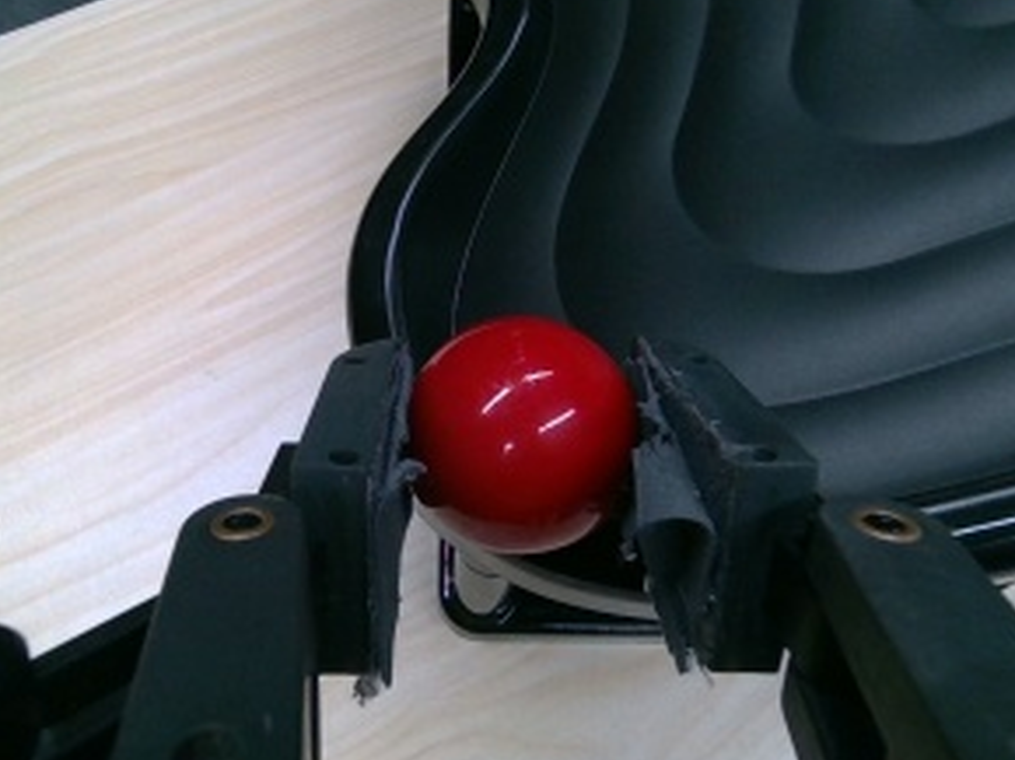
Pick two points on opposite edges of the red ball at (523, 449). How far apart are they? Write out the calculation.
True size ≈ 2.6 cm
Edge pixels: (523, 316), (523, 530)
Size in the image = 530 - 316 = 214 px
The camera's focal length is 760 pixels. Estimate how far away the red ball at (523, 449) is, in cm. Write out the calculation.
Depth = focal length * true size / size in the image = 760 * 2.6 / 214 = 9.2 cm
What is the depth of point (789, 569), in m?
0.074
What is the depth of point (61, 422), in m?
0.253
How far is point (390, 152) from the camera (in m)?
0.304
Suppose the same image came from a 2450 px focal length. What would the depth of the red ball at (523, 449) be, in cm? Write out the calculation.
Depth = focal length * true size / size in the image = 2450 * 2.6 / 214 = 29.8 cm
